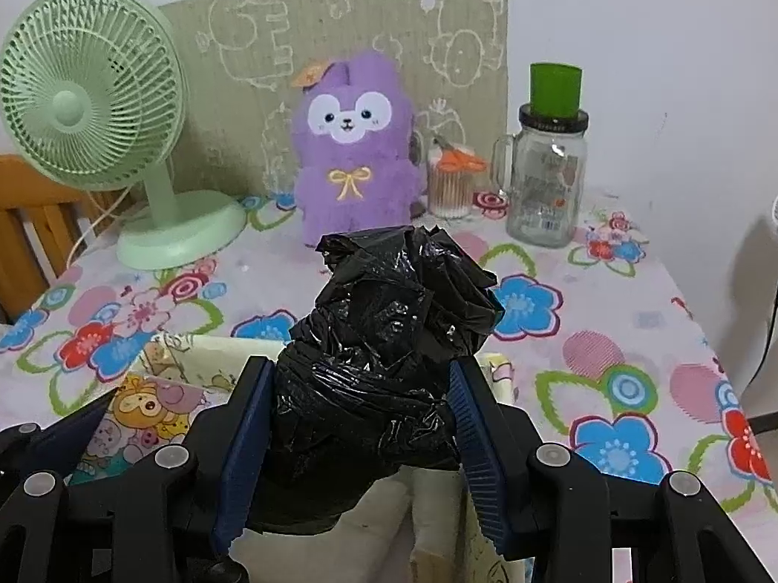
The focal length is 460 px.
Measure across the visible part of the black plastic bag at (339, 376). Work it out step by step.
True size ≈ 4.6 cm
Endpoints: (278, 358), (449, 409)
Apparent size = sqrt((449 - 278)^2 + (409 - 358)^2) = 178 px
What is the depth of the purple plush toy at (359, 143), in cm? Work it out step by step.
True size ≈ 12.7 cm
Endpoints: (297, 155), (411, 135)
Apparent size = sqrt((411 - 297)^2 + (155 - 135)^2) = 116 px
Distance from the camera = focal length * true size / apparent size = 460 * 12.7 / 116 = 50.4 cm
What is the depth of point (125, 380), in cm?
15.5
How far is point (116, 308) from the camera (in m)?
0.434
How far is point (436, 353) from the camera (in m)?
0.114
